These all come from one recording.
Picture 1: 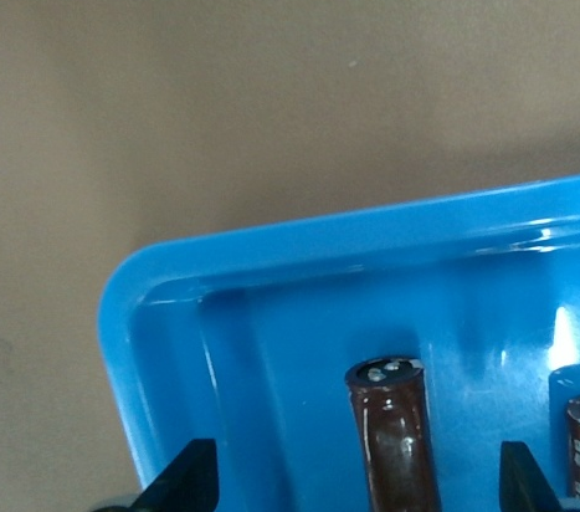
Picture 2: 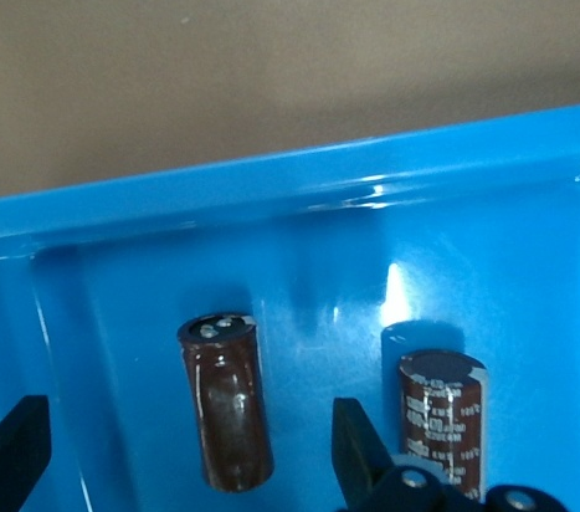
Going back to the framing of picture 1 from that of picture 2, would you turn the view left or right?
left
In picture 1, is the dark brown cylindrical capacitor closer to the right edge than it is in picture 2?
yes
